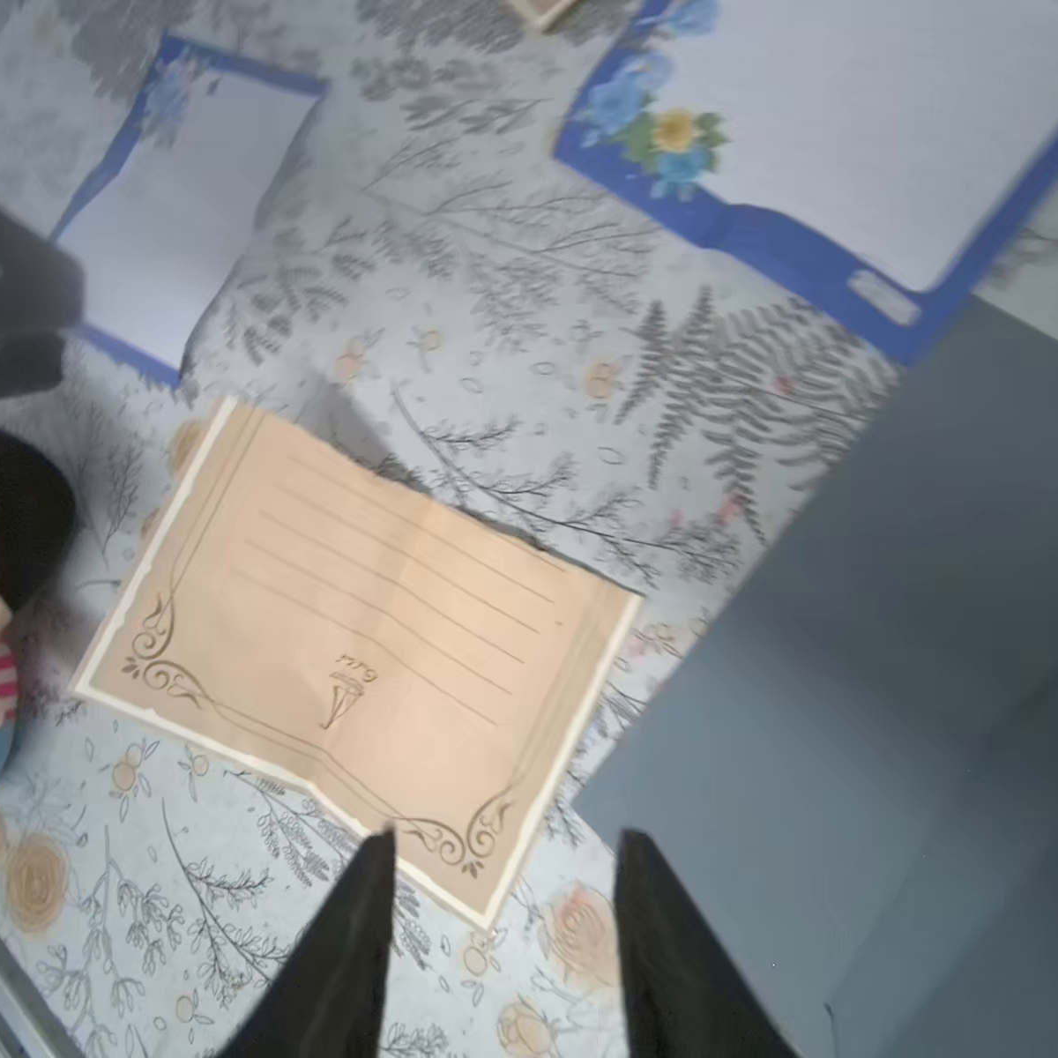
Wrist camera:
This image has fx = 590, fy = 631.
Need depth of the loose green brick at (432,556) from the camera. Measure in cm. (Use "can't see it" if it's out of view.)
can't see it
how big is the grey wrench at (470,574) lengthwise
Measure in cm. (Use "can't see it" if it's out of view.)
can't see it
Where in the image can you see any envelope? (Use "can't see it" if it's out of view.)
(1040,689)
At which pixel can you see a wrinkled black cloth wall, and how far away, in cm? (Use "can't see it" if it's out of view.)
can't see it
